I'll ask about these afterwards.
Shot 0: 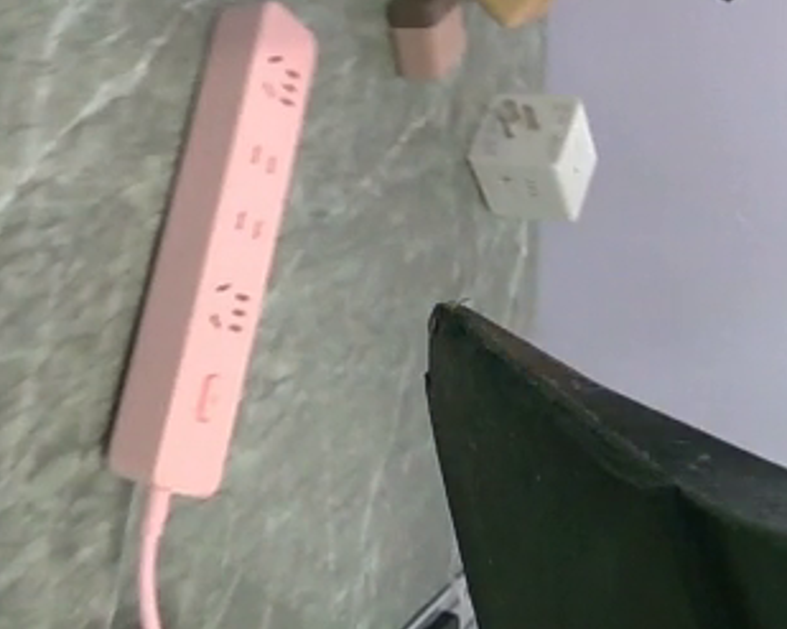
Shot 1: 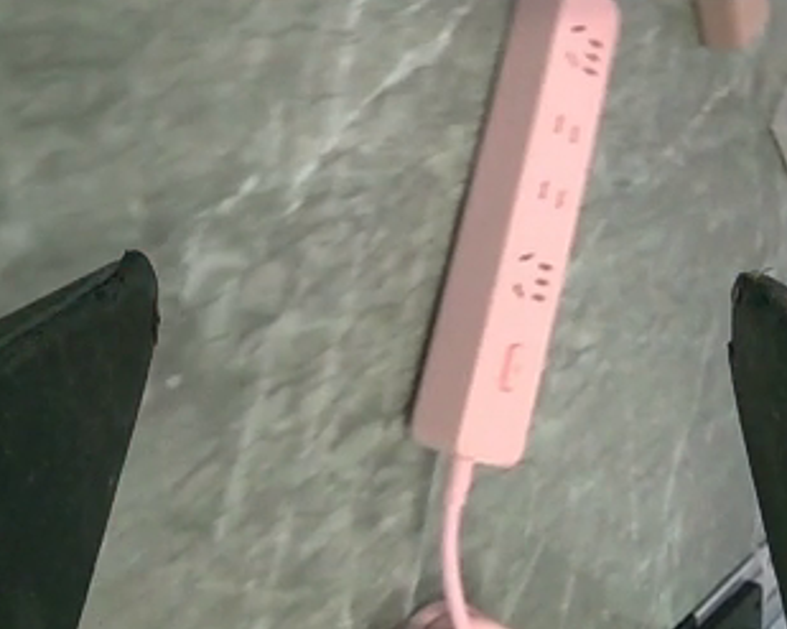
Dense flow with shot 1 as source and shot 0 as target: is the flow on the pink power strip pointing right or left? left
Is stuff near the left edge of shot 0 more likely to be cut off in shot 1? no
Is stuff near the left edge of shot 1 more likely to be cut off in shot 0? yes
